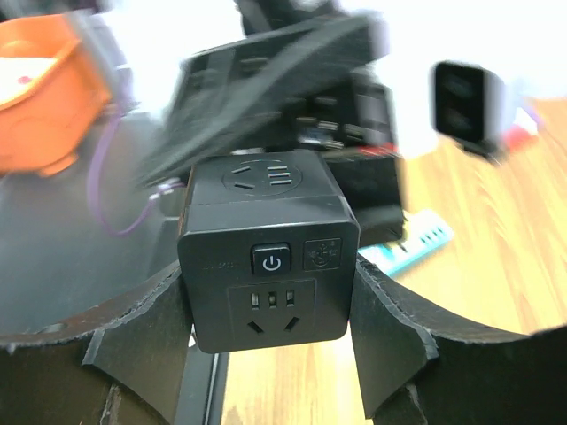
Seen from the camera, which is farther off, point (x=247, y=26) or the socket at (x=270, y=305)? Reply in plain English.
Comparing point (x=247, y=26) with the socket at (x=270, y=305), the object at greater depth is point (x=247, y=26).
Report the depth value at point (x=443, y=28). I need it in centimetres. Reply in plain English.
Point (x=443, y=28) has a depth from the camera of 64.3 cm.
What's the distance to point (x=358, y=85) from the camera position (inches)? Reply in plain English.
In camera coordinates, point (x=358, y=85) has a depth of 7.3 in.
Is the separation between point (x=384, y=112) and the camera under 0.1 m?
No.
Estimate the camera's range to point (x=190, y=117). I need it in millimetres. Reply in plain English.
The camera sees point (x=190, y=117) at a depth of 162 mm.
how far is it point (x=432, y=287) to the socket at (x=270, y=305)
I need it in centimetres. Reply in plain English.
The real-world distance between point (x=432, y=287) and the socket at (x=270, y=305) is approximately 42.9 cm.
